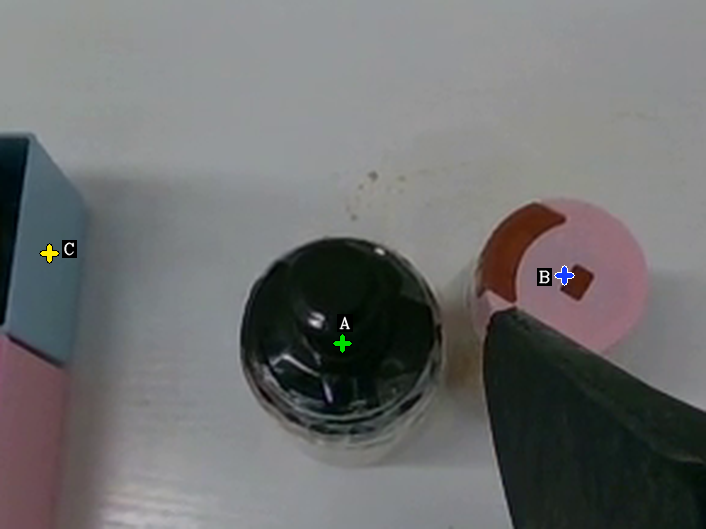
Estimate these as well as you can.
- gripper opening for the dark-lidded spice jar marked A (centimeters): 6
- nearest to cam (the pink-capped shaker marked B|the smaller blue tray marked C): pink-capped shaker
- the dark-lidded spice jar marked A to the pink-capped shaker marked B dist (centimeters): 7
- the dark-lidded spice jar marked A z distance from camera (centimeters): 25
